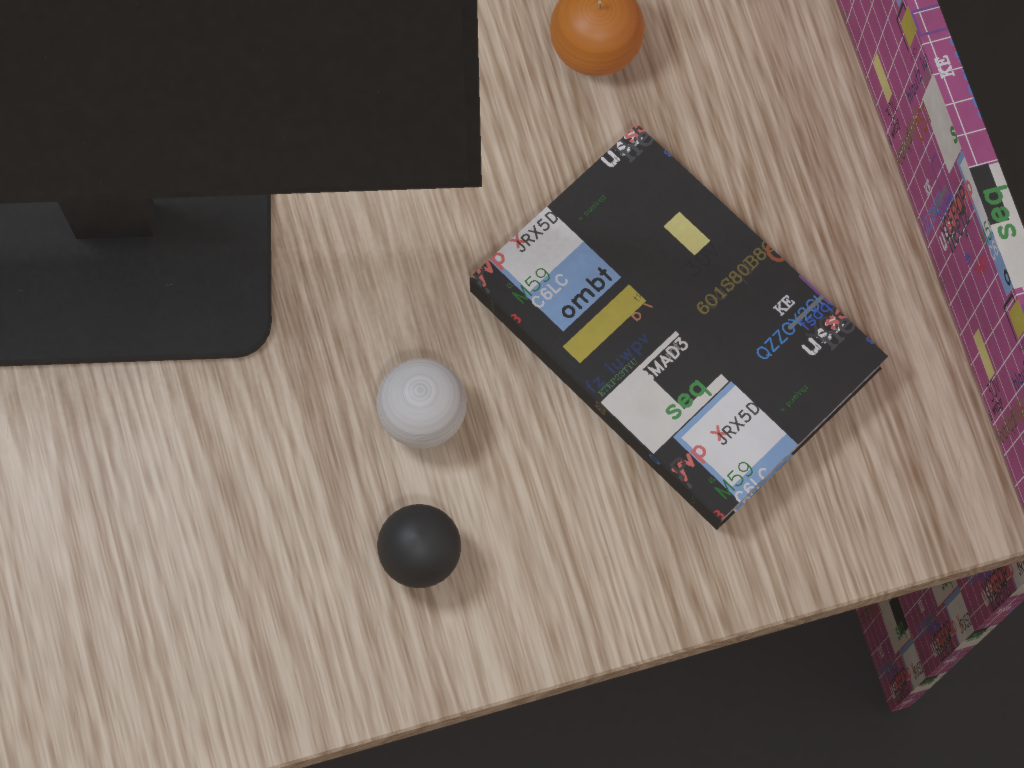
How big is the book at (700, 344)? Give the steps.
Actual span ≈ 24.6 cm
Edges: (552, 201), (804, 444)
Apparent span = √((804 - 552)² + (444 - 201)²) = 350 px
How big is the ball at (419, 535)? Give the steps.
Actual span ≈ 5.5 cm
Edges: (419, 504), (419, 587)
Apparent span = 587 - 504 = 83 px
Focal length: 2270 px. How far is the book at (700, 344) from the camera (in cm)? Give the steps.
Distance from the camera = focal length · actual span / apparent span = 2270 · 24.6 / 350 = 159.5 cm
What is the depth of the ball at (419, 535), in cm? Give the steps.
Distance from the camera = focal length · actual span / apparent span = 2270 · 5.5 / 83 = 150.4 cm
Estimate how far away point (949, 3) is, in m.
2.400
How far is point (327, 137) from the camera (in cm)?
143.4
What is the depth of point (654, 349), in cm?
157.1
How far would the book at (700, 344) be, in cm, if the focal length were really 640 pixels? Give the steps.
Distance from the camera = focal length · actual span / apparent span = 640 · 24.6 / 350 = 45.0 cm
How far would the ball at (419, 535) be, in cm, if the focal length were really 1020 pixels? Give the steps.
Distance from the camera = focal length · actual span / apparent span = 1020 · 5.5 / 83 = 67.6 cm
